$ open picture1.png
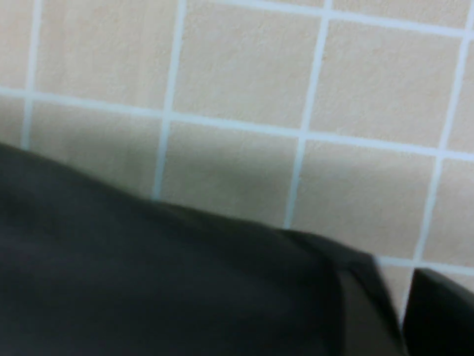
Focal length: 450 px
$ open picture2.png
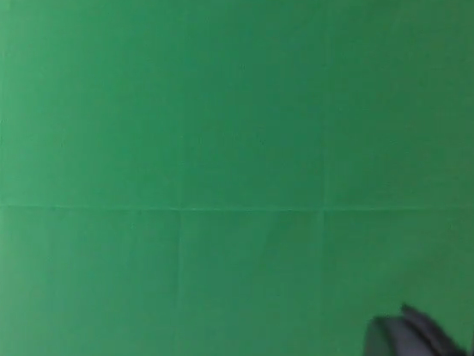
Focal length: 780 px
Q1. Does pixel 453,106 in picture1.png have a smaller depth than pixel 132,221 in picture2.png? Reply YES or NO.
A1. YES

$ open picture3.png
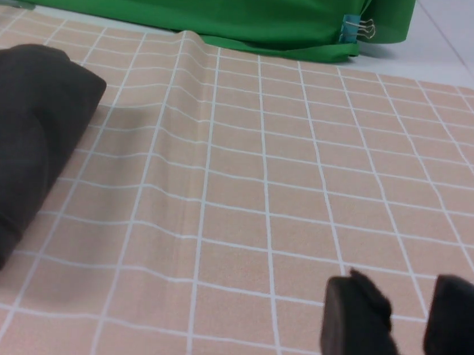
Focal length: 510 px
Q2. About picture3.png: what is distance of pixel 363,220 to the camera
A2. about 37.3 centimeters

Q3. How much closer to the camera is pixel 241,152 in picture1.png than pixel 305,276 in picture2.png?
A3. 52.9 centimeters

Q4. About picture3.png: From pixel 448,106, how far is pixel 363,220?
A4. about 24.4 centimeters

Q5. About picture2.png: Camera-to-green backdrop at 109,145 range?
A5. about 72.4 centimeters

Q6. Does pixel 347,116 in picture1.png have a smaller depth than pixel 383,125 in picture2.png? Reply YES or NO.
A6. YES

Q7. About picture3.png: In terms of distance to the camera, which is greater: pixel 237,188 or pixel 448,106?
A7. pixel 448,106

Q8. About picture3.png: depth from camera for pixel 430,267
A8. about 34.4 centimeters

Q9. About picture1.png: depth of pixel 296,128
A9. about 14.6 centimeters

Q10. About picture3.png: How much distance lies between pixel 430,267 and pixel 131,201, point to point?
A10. about 20.3 centimeters

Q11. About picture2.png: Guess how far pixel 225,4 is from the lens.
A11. about 70.8 centimeters

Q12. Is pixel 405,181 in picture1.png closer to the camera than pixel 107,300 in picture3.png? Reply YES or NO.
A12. YES

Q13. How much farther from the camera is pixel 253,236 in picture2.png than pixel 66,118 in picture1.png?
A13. 54.3 centimeters

